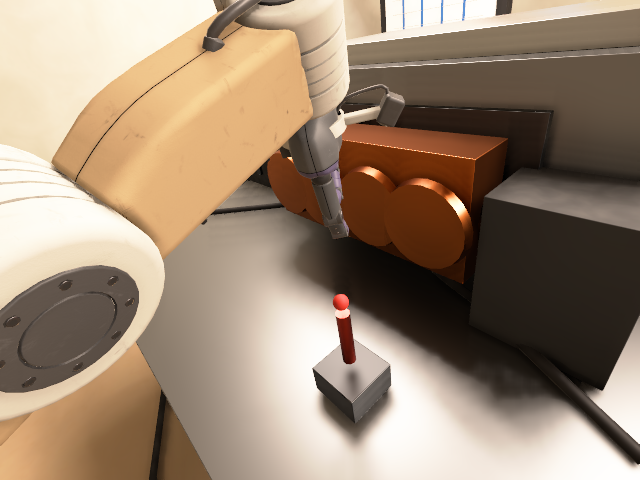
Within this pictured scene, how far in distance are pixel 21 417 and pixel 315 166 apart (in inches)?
9.57

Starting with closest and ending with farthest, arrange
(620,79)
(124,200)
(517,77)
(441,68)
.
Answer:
(124,200)
(620,79)
(517,77)
(441,68)

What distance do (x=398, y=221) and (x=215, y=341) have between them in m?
0.496

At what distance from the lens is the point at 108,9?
2.235 meters

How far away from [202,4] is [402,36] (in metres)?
2.477

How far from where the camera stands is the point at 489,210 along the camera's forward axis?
55.6cm

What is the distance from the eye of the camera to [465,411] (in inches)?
21.94

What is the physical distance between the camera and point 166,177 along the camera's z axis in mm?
154

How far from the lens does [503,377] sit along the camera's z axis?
59.8 centimetres

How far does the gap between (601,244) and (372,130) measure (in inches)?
19.10

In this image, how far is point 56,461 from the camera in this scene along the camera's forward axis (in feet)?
4.655

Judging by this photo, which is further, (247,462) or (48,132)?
(48,132)

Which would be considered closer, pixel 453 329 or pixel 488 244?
pixel 488 244

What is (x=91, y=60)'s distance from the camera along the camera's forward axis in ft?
7.408

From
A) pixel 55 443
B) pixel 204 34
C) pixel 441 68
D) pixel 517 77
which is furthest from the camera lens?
pixel 55 443

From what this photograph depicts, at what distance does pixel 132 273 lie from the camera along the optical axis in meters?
0.144

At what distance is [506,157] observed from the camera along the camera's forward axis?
0.638 meters

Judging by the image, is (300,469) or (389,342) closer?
(300,469)

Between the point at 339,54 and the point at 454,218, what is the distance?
1.435 ft

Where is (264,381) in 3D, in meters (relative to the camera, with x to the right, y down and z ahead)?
(-0.110, 0.282, 0.664)

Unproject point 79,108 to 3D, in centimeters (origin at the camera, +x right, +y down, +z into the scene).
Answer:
(-165.3, -90.4, 229.4)

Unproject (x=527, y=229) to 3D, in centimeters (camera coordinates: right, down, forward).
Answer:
(32.5, -1.6, 52.3)

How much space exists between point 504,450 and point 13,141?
114.91 inches
